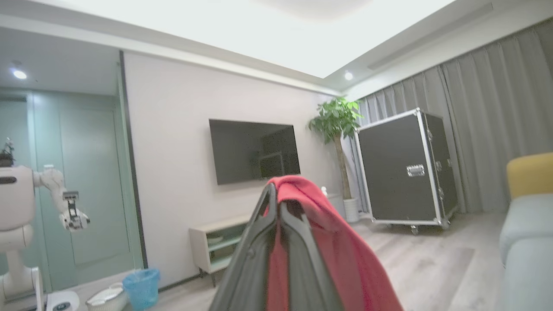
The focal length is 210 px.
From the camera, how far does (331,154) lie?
3.47m

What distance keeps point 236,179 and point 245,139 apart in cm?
49.0

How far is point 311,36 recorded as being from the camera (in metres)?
2.42

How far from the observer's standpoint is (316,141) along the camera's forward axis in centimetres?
330.1

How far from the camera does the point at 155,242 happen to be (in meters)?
1.85

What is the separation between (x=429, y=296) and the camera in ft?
3.90

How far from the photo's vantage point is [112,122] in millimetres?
2652

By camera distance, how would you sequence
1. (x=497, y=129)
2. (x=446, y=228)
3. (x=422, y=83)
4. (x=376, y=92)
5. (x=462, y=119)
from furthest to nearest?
(x=376, y=92), (x=422, y=83), (x=462, y=119), (x=497, y=129), (x=446, y=228)

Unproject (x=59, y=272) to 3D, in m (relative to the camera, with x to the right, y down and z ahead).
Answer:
(-2.354, 1.084, 2.185)

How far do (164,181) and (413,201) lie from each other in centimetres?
246.9

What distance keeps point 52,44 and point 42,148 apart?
115.4 centimetres

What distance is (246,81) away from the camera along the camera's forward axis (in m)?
2.69

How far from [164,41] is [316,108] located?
7.318 feet

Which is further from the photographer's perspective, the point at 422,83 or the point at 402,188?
the point at 422,83

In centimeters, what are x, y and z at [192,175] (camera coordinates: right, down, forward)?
(-84.2, 2.6, 213.2)

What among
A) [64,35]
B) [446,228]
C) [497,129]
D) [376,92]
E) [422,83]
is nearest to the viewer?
[64,35]

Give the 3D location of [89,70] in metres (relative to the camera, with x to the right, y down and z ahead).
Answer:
(-1.956, -1.069, 2.136)

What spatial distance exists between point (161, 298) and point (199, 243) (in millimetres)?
512

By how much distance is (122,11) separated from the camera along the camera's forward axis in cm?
175.8

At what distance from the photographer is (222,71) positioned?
2516mm

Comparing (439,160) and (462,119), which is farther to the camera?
(462,119)

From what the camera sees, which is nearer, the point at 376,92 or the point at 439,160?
the point at 439,160

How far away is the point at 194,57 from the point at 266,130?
1.12 metres
